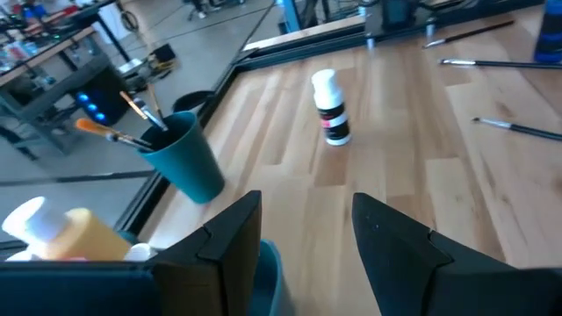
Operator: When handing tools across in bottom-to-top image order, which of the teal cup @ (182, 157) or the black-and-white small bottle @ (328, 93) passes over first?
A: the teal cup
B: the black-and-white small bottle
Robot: A
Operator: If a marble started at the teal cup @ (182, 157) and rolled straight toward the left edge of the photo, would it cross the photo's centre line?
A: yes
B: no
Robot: B
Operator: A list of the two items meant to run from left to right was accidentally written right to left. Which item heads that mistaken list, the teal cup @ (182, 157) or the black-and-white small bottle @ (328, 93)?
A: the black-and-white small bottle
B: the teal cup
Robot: A
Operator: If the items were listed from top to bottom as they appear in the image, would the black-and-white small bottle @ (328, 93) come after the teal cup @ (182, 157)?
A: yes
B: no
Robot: B
